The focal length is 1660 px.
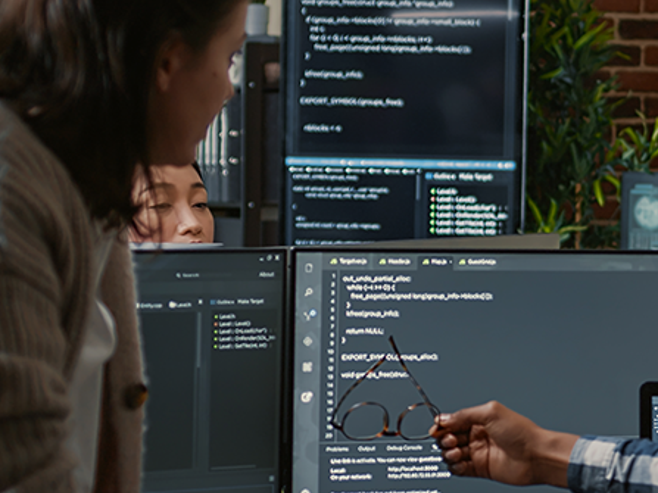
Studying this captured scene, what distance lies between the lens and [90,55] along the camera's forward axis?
1231 mm

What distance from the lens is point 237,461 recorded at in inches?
75.0

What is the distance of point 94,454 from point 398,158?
10.3 feet

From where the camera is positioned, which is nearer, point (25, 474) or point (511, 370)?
point (25, 474)

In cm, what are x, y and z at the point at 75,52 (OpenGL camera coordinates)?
(-18, 14, -123)

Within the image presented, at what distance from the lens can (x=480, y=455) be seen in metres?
1.81

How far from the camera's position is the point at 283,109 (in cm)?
451

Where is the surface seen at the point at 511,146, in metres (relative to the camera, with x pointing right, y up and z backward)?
(0.50, 0.27, -4.54)

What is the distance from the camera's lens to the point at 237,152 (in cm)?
467

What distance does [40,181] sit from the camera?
1.17 metres

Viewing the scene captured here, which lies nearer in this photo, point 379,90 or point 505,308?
point 505,308

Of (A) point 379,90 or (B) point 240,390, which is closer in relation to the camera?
(B) point 240,390

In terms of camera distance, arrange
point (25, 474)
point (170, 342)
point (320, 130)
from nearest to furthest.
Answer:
point (25, 474), point (170, 342), point (320, 130)

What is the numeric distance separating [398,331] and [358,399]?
0.09 meters

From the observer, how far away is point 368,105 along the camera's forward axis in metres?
4.50

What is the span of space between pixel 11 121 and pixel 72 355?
0.18 metres

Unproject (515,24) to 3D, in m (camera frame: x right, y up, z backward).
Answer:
(0.51, 0.61, -4.57)

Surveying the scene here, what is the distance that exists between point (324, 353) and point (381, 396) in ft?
0.27

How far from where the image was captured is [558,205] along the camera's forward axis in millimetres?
4931

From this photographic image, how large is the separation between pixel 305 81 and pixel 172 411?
8.84 ft

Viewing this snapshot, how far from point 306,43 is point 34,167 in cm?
336

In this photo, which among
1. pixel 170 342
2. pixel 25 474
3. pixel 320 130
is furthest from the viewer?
pixel 320 130

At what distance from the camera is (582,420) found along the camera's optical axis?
1981 mm
